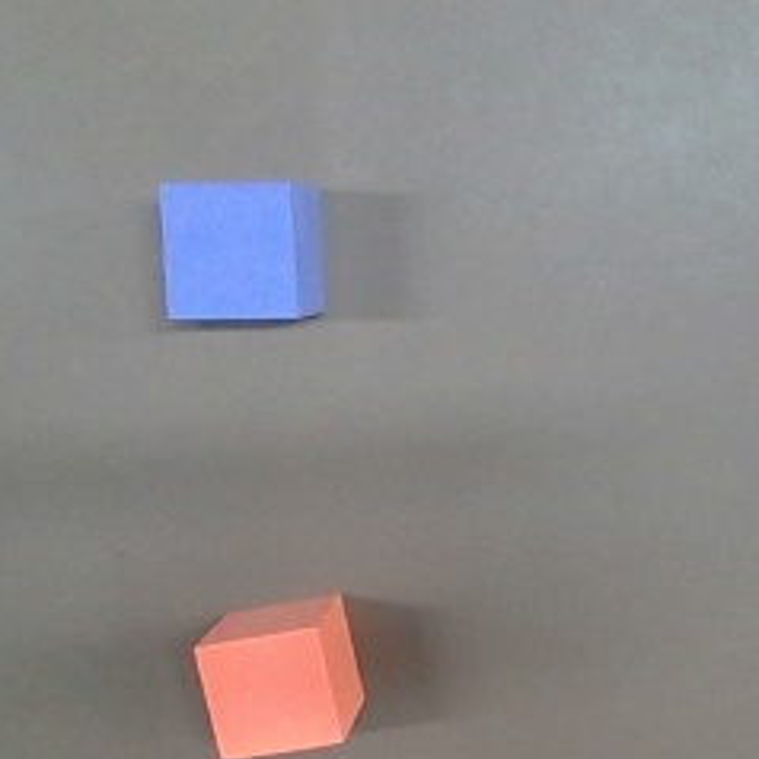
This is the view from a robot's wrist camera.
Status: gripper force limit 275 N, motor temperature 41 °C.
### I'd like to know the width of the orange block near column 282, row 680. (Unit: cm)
7.7 centimeters.

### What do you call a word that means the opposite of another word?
A word that means the opposite of another is called an antonym.

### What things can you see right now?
I can see a blue block and an orange-red block on a plain grey surface.

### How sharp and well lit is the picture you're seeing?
It's a little soft and grainy, with dim but adequate light and soft shadows.

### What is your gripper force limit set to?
275 N

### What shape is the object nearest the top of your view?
A cube

